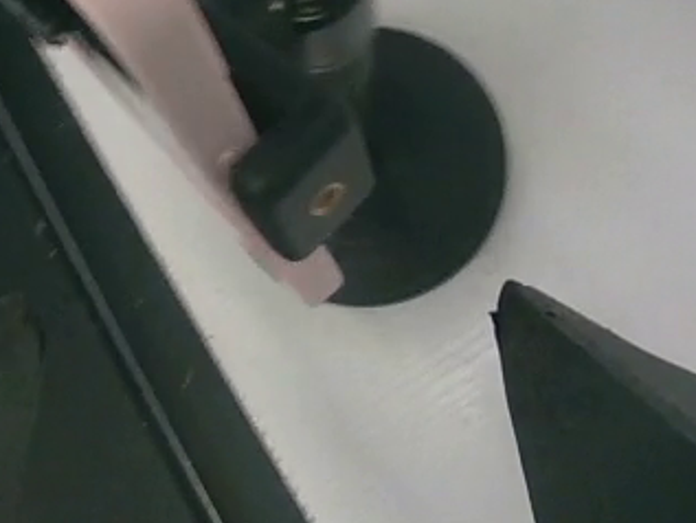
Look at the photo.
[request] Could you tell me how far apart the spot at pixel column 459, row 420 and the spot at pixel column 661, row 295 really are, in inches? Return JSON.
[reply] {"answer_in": 3.4}
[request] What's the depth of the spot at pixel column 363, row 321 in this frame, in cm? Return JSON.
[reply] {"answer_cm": 34.0}
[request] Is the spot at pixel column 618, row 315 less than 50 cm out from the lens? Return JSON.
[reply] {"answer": true}
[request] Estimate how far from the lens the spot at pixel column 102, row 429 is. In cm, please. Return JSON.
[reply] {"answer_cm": 35.0}
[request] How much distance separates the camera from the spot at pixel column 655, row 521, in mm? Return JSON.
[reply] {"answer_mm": 94}
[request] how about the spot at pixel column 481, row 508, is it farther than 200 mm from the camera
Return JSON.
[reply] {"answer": true}
